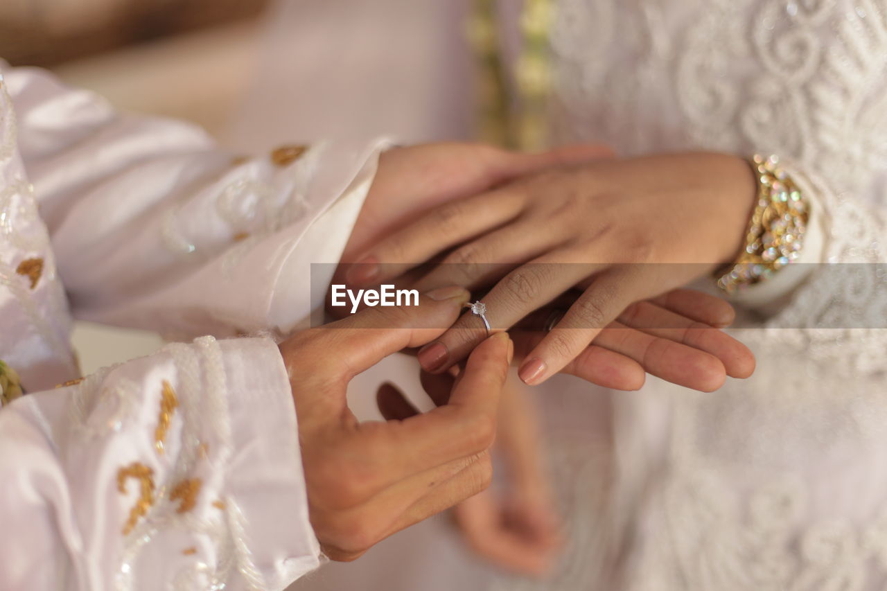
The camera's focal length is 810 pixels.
> Say the depth of the gold beaded bracelet @ column 768, row 227. In millimeters, please.
360 millimeters
> At what distance from the camera does the white satin sleeve @ column 804, row 265 appear? In millimeters, please.
364 millimeters
